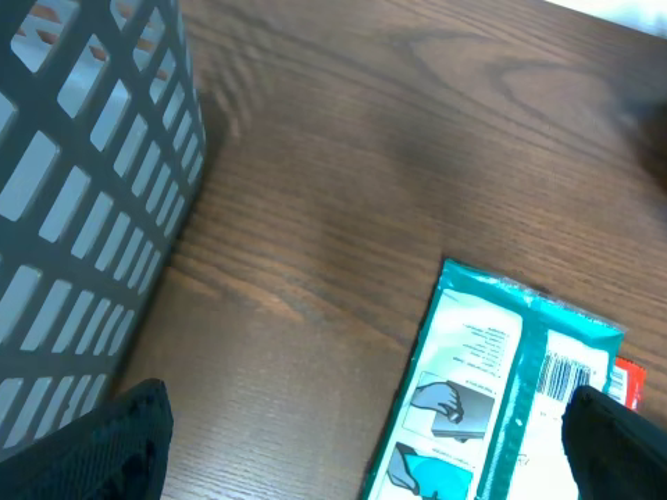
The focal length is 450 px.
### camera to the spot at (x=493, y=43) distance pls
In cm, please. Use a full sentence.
The camera sees the spot at (x=493, y=43) at a depth of 39 centimetres.

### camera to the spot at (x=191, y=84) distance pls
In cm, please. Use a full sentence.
The camera sees the spot at (x=191, y=84) at a depth of 24 centimetres.

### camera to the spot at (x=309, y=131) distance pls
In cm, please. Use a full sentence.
The camera sees the spot at (x=309, y=131) at a depth of 36 centimetres.

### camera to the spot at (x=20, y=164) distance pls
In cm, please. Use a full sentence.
The camera sees the spot at (x=20, y=164) at a depth of 13 centimetres.

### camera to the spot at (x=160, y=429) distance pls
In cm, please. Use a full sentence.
The camera sees the spot at (x=160, y=429) at a depth of 9 centimetres.

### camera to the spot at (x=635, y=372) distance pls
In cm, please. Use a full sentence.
The camera sees the spot at (x=635, y=372) at a depth of 31 centimetres.

